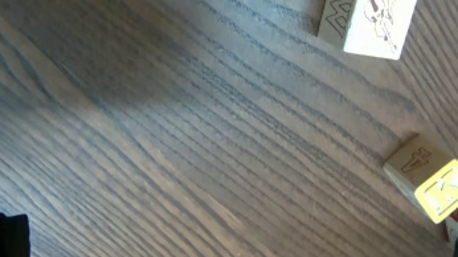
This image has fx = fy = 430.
[request] Work out where to send the fingers, relative to themselves, to reach the cream cube at (x=366, y=19). Give it in cm.
[reply] right: 6.3 cm / up: 1.5 cm / forward: 11.3 cm
